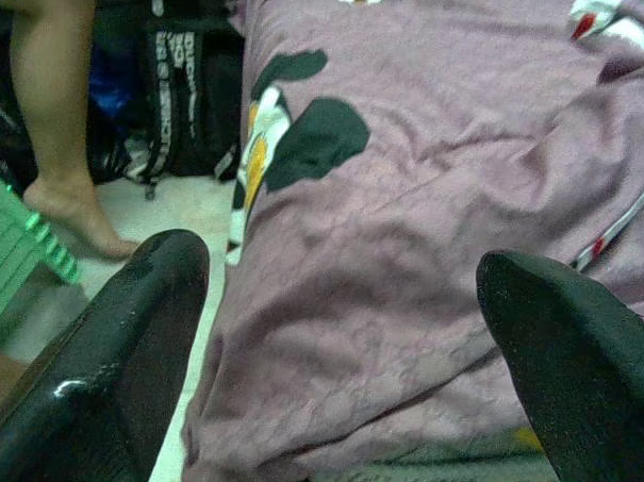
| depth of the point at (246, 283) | 10.3 inches |
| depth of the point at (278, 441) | 8.6 inches |
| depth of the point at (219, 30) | 38.0 inches |
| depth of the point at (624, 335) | 2.5 inches |
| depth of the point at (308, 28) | 22.0 inches |
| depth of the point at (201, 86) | 38.9 inches |
